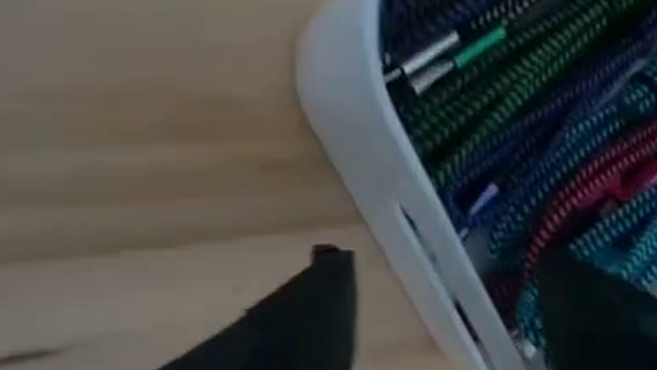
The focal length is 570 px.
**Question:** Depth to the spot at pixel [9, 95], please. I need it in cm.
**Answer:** Roughly 13.3 cm from the viewpoint.

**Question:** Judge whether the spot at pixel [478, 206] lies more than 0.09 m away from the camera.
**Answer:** Yes.

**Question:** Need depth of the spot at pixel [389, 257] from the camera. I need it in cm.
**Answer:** Somewhere near 15.8 cm.

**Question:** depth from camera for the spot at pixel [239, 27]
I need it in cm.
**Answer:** Around 14.2 cm.

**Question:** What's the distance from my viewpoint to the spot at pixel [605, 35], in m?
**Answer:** 0.149 m, roughly.

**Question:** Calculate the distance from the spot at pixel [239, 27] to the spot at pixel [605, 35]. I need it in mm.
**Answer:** Approximately 100 mm.

